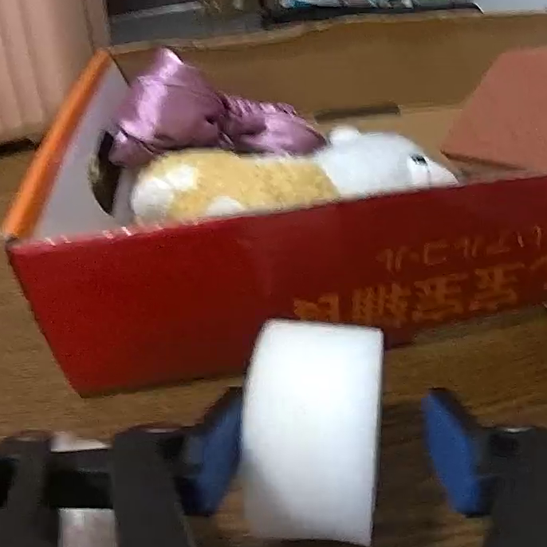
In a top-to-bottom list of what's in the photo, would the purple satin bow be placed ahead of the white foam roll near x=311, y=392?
yes
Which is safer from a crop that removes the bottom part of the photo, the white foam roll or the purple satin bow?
the purple satin bow
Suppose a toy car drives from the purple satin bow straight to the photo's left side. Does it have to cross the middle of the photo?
no
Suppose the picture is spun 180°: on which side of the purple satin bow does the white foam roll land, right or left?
left
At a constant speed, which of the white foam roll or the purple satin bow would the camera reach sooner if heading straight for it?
the white foam roll
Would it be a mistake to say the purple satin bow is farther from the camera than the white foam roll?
no
